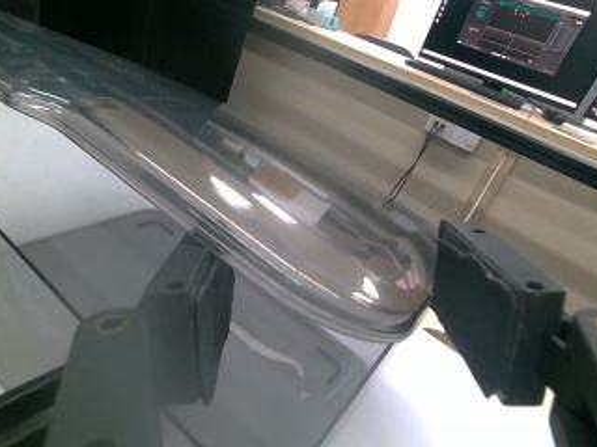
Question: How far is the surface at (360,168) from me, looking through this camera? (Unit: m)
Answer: 1.49 meters

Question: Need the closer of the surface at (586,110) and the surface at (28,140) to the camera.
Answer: the surface at (28,140)

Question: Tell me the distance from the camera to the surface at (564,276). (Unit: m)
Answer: 1.25 meters

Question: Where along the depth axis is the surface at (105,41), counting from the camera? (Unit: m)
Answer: 1.32 meters

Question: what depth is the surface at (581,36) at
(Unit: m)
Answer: 1.31 meters

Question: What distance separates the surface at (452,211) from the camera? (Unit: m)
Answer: 1.37 meters

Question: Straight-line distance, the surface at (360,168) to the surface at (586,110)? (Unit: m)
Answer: 0.77 meters

